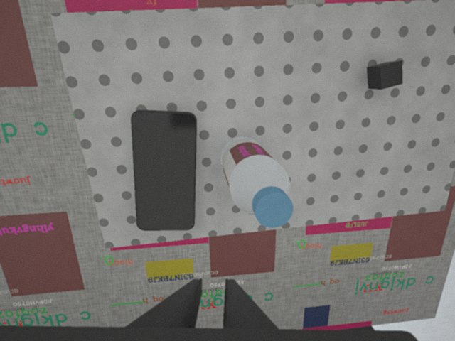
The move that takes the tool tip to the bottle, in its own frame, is 0.03 m to the right, 0.02 m up and 0.11 m forward.
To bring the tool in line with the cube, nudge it right.
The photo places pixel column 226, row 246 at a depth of 0.39 m.
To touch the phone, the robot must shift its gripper 0.08 m to the left, 0.02 m up and 0.22 m forward.
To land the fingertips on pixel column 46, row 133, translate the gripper 0.21 m to the left, 0.06 m up and 0.20 m forward.
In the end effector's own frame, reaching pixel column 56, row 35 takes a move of 0.18 m to the left, 0.17 m up and 0.19 m forward.
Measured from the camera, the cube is 0.31 m away.
